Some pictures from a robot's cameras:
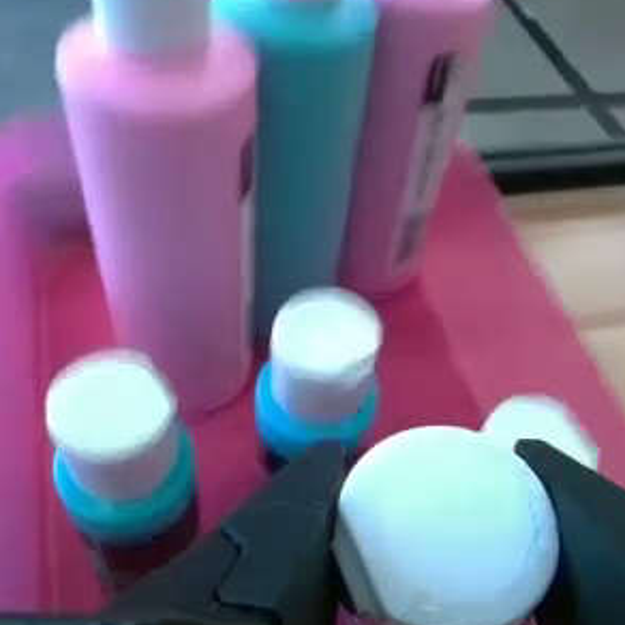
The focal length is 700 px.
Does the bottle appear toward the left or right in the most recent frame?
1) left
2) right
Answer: 1
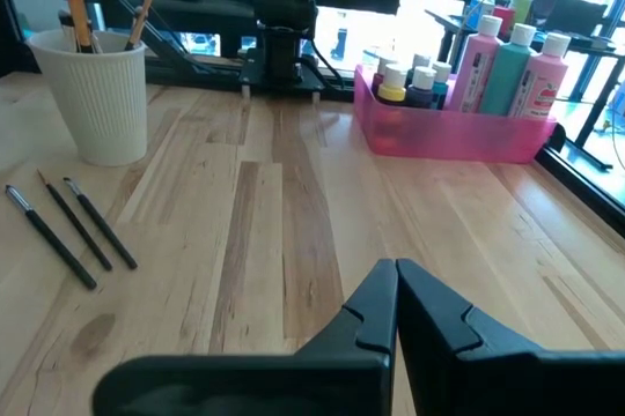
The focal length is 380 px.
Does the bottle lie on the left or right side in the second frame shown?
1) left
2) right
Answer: 2
